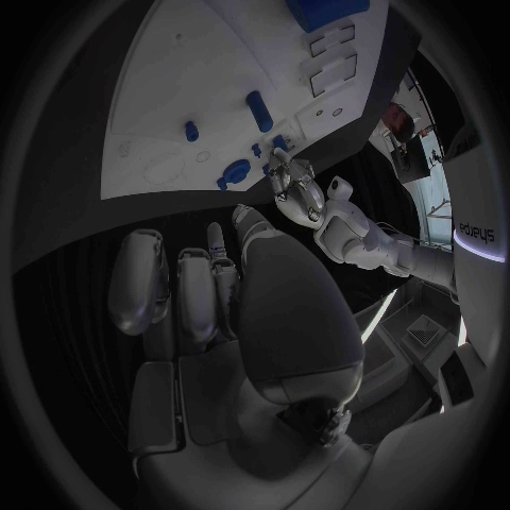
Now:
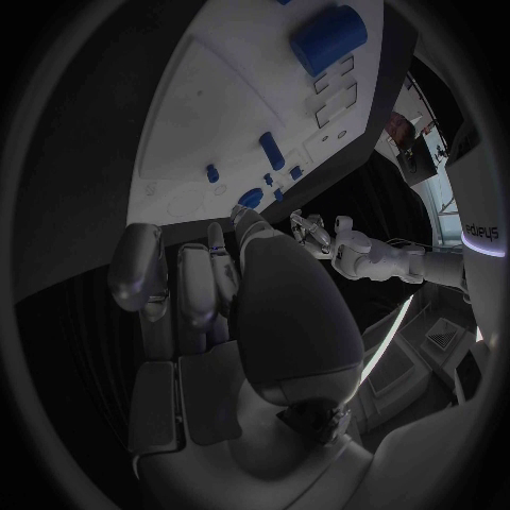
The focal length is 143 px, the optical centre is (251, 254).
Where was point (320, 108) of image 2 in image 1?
[315, 73]
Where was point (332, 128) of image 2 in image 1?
[327, 102]
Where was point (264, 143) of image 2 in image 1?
[251, 103]
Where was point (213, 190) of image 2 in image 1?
[194, 156]
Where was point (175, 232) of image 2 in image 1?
[155, 202]
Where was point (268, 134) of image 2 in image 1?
[256, 93]
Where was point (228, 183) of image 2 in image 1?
[212, 149]
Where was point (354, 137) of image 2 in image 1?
[349, 120]
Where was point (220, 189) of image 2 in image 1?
[203, 156]
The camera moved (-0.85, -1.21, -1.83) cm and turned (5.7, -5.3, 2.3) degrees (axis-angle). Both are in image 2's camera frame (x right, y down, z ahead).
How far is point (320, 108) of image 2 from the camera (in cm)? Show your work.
Same point in image 1: (315, 73)
Lens distortion: too large to triangulate
Estimated depth ≈ 12.7 cm
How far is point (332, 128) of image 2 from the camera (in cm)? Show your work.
Same point in image 1: (327, 102)
Lens distortion: too large to triangulate
Estimated depth ≈ 19.2 cm
